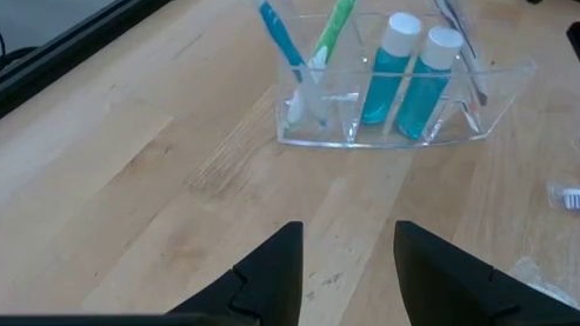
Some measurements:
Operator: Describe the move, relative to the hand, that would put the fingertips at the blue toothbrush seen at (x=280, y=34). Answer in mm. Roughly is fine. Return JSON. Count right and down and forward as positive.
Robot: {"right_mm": -30, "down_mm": -52, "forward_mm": 144}
